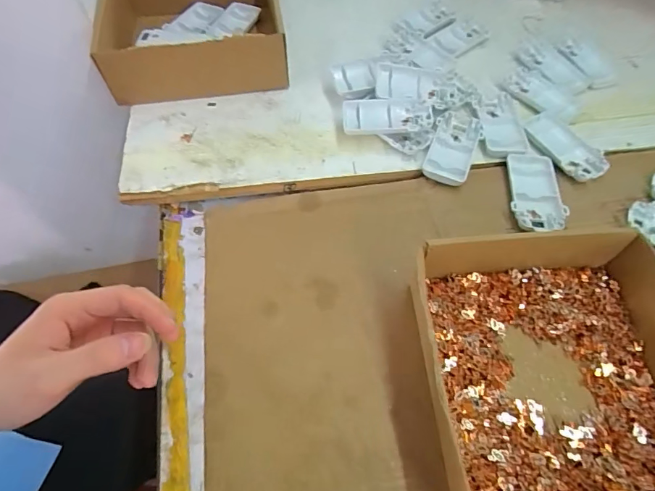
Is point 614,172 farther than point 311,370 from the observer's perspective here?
Yes

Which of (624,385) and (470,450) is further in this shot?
(624,385)

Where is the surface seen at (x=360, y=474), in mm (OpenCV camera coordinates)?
(24, 168, 298)

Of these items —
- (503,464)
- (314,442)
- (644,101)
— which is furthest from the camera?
(644,101)

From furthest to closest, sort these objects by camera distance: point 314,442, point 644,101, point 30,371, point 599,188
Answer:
point 644,101 > point 599,188 > point 314,442 > point 30,371

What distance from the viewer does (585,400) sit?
31.6cm

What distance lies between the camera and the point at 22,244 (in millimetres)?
727

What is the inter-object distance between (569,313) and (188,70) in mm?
457

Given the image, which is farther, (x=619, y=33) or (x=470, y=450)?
(x=619, y=33)

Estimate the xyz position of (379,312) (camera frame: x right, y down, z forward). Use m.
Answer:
(0.047, 0.060, 0.367)

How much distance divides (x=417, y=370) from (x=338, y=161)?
0.752 feet

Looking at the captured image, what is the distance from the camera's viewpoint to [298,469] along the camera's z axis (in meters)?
0.30

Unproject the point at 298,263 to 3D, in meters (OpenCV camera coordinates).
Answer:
(-0.028, 0.017, 0.395)

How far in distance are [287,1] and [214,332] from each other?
20.06 inches

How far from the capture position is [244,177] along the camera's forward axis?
42.8 cm

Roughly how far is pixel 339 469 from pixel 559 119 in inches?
17.23

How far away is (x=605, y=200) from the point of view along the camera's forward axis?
1.372ft

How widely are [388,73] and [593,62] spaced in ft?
0.91

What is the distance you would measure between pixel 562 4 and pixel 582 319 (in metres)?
0.50

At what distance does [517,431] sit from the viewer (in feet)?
0.98

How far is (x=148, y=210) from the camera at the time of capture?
731 millimetres

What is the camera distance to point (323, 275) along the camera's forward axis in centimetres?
38.5

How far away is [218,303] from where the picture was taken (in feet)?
1.25
